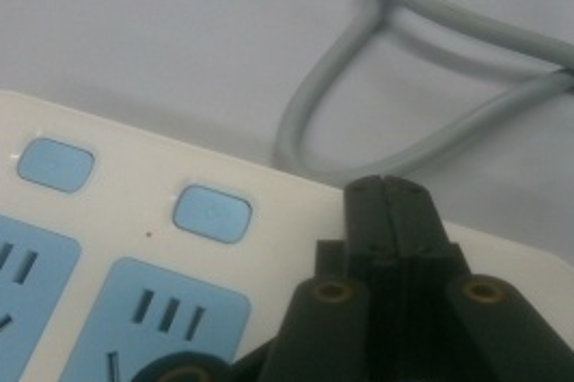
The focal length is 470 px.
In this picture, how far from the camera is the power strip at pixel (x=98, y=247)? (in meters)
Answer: 0.110 m from the camera.
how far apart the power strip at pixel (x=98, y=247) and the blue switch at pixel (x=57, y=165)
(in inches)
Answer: I'd say 1.0 in.
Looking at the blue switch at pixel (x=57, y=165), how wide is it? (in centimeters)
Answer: Something like 1.1 cm.
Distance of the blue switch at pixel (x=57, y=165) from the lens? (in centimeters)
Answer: It's roughly 11.6 cm from the lens.
